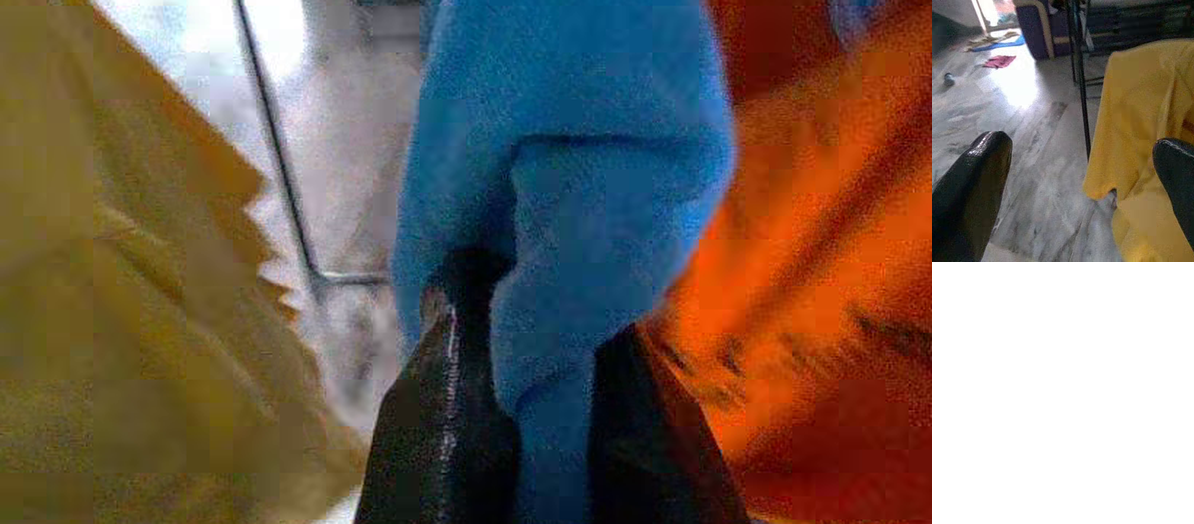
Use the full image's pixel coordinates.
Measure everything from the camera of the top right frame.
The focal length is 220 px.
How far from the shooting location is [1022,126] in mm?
1201

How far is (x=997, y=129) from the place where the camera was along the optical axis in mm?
1214

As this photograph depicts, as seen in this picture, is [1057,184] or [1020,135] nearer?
[1057,184]

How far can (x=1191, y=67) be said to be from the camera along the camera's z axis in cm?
15.0

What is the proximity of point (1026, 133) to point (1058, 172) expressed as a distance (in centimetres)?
31.2

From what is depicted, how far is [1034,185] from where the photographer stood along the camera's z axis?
924mm

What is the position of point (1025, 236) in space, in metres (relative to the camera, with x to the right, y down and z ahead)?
(-0.134, 0.371, 0.781)

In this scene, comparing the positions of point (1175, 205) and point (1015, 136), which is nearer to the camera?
point (1175, 205)

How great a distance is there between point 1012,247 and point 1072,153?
447 mm

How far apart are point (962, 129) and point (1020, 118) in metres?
0.33

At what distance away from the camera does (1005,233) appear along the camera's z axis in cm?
79.8

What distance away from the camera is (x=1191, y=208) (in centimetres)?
7.3

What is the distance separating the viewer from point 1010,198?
35.23 inches

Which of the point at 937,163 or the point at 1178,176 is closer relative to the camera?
the point at 1178,176

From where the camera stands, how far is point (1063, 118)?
3.947 feet

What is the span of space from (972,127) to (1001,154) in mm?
1269

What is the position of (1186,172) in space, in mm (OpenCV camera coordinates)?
(43, 14, 75)
